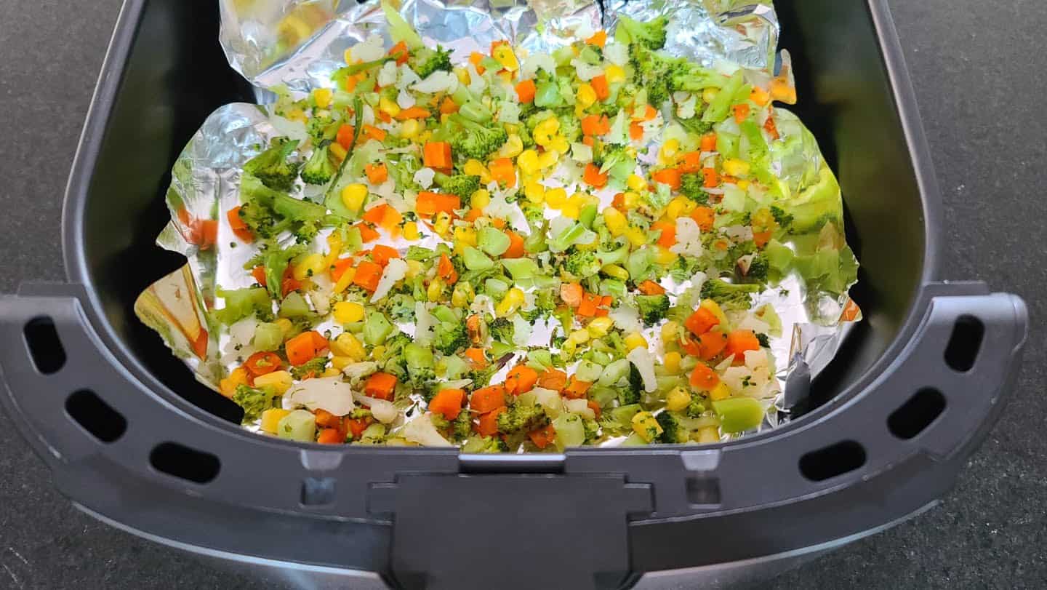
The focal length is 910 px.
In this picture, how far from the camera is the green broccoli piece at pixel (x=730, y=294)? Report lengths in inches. 10.9 inches
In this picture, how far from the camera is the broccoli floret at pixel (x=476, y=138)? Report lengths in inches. 11.7 inches
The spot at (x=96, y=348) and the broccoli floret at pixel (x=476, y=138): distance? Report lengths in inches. 5.4 inches
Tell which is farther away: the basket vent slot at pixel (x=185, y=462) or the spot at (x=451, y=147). The spot at (x=451, y=147)
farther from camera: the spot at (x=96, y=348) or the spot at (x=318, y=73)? The spot at (x=318, y=73)
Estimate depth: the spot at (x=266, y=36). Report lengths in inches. 12.3 inches
